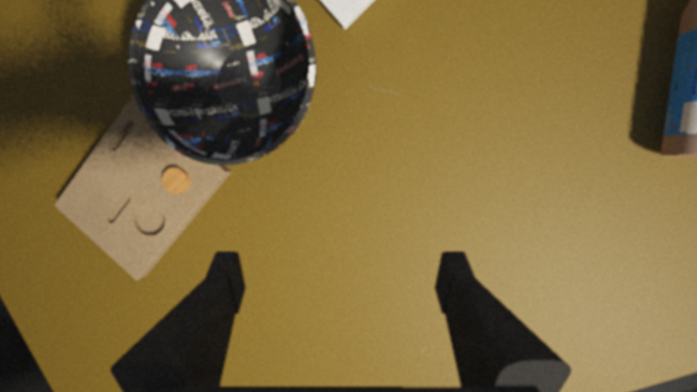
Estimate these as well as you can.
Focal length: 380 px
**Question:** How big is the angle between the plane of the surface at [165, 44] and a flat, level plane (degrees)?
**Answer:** 64°.

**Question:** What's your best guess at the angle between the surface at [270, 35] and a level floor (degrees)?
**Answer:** 43°.

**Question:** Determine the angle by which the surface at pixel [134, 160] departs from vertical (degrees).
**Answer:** 90°.

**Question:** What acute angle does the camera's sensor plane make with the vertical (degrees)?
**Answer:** 83°.

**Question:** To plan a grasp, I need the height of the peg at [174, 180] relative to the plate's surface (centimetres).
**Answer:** 0.7 cm.

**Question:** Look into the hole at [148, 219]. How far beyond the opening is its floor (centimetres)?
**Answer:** 0.6 cm.

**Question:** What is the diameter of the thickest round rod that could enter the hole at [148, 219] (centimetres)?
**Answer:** 3.3 cm.

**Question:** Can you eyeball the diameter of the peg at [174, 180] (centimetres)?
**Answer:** 2.4 cm.

